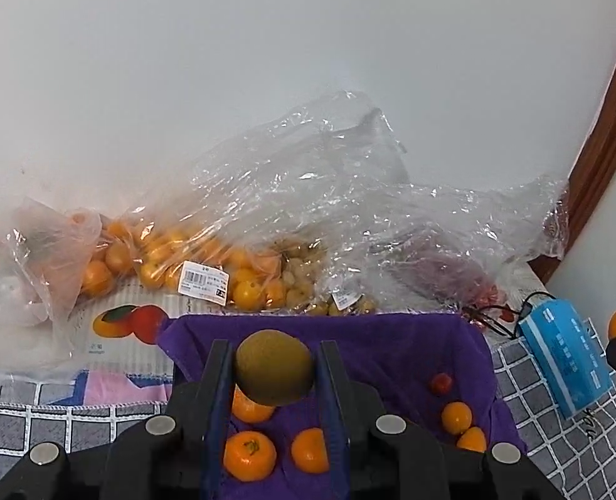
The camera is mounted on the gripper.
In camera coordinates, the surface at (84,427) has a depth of 26.8 cm.
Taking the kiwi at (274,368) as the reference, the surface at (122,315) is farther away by 26.1 cm.
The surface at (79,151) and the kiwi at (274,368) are 38.4 cm apart.
